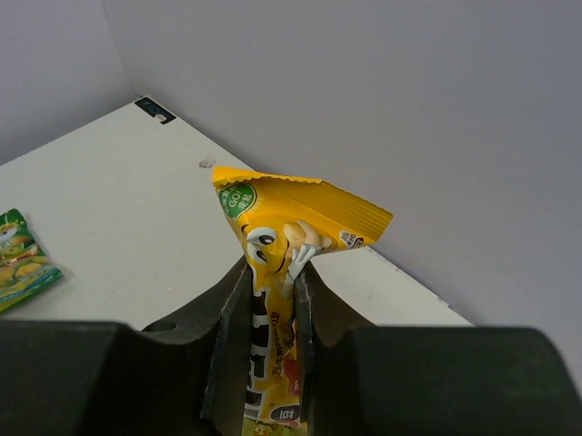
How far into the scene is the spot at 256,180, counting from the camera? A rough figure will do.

Approx. 12cm.

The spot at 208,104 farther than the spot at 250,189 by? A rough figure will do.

Approx. 52cm.

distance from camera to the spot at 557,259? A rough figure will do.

Approx. 37cm.

